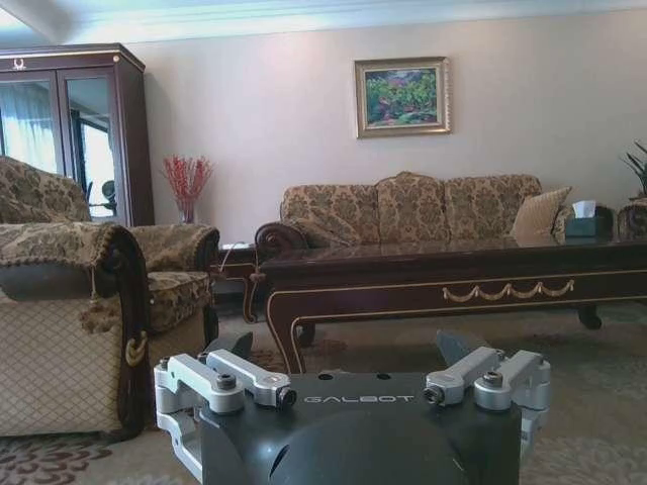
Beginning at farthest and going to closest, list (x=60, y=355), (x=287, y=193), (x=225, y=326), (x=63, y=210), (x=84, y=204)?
(x=287, y=193) → (x=225, y=326) → (x=84, y=204) → (x=63, y=210) → (x=60, y=355)

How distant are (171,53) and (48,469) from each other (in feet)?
10.358

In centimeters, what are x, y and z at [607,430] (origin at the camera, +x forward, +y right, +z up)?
(109.2, 78.1, -50.5)

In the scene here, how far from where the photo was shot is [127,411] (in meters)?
1.152

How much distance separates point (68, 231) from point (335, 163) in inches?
98.04

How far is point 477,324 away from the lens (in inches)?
86.71

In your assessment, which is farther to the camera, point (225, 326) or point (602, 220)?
point (225, 326)

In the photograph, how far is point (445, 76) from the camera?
323.6cm

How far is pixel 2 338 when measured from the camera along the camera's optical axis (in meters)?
1.106

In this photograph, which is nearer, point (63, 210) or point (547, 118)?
point (63, 210)

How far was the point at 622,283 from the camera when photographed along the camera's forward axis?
1.320 m

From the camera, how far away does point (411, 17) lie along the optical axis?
3.233 metres

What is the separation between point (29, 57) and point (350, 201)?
8.318 feet

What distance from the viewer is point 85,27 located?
3241 mm

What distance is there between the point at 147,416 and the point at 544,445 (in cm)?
120.0

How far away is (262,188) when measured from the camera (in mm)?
3310

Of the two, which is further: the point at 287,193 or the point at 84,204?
the point at 287,193

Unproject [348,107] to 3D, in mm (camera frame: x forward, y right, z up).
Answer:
(3274, 193, 1162)

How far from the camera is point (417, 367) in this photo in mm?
1663

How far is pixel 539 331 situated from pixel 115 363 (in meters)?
1.934

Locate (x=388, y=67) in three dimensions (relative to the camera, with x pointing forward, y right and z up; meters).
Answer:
(3.246, 0.524, 1.487)

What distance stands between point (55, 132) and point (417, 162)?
2.782 meters

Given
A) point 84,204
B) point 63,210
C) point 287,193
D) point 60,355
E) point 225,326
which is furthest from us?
point 287,193
